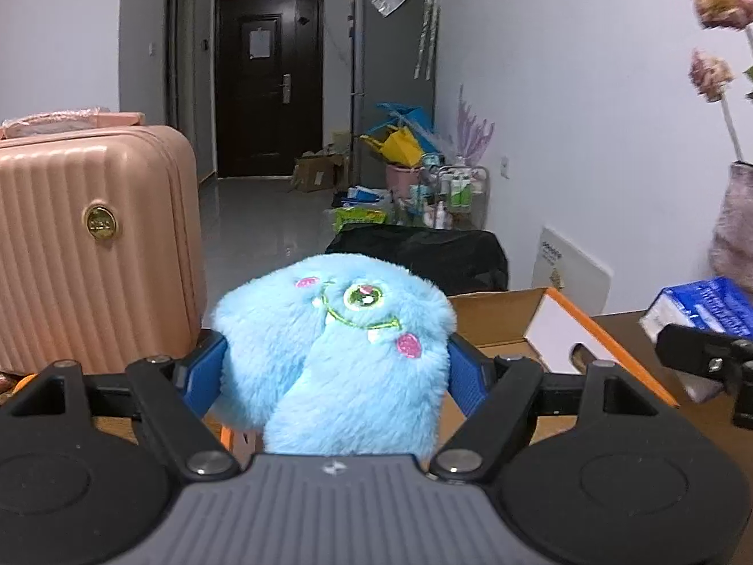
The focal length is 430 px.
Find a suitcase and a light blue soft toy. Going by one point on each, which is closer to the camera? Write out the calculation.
Suitcase: at (60, 246), depth ≈ 28.6 cm
Light blue soft toy: at (337, 362), depth ≈ 12.1 cm
Comparison: 12.1 < 28.6
Closer: light blue soft toy
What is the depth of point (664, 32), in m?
0.675
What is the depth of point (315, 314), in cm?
13.4
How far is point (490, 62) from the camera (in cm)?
176.6
